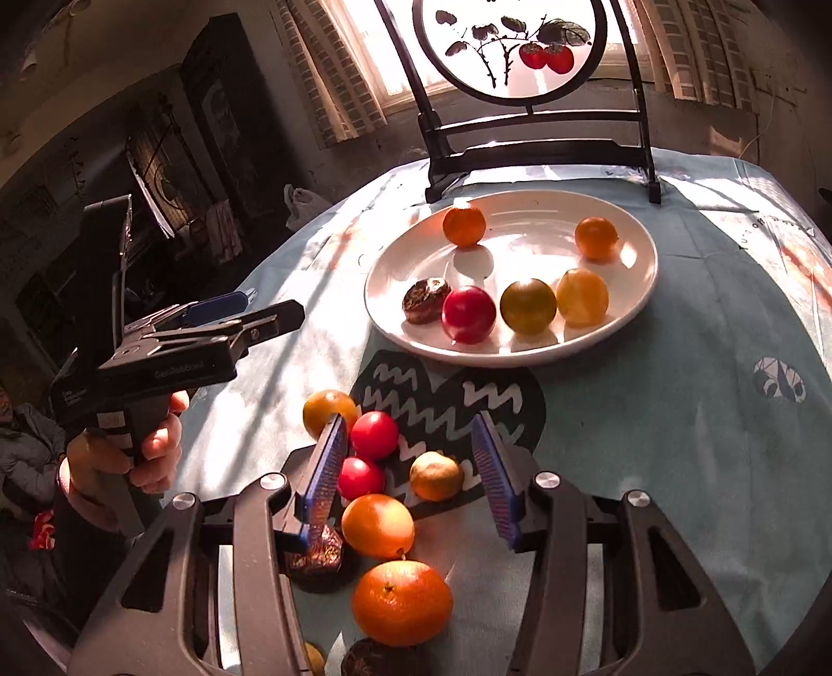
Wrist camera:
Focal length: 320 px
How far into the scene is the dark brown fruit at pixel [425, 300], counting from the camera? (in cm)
Looks like 24.5 centimeters.
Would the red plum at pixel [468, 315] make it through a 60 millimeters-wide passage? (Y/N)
Y
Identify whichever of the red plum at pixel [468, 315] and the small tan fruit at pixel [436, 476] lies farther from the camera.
The farther one is the red plum.
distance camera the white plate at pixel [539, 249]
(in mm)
285 millimeters, roughly.
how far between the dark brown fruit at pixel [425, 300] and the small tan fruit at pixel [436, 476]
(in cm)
~13.6 centimeters
